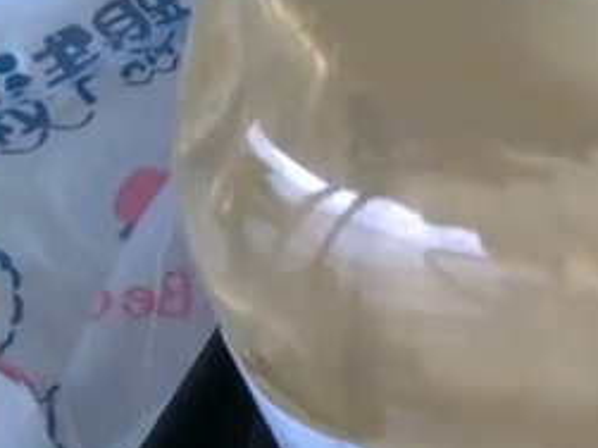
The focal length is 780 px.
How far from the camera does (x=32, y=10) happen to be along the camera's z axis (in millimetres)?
299

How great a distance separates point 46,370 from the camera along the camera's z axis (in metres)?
0.268

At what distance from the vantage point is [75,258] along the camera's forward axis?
292 millimetres

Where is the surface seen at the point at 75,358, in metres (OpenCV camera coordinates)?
(-0.070, 0.044, 0.269)

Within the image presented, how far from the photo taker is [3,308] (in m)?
0.282

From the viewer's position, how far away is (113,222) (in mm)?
299

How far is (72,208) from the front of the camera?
30.1 cm

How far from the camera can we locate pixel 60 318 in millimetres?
280

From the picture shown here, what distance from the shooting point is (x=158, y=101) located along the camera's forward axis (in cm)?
31.5

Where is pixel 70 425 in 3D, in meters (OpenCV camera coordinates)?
(-0.069, 0.063, 0.257)

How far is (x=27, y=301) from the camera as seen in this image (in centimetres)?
28.4

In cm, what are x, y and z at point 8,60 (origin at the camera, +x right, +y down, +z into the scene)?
(-9.8, -5.6, 30.2)
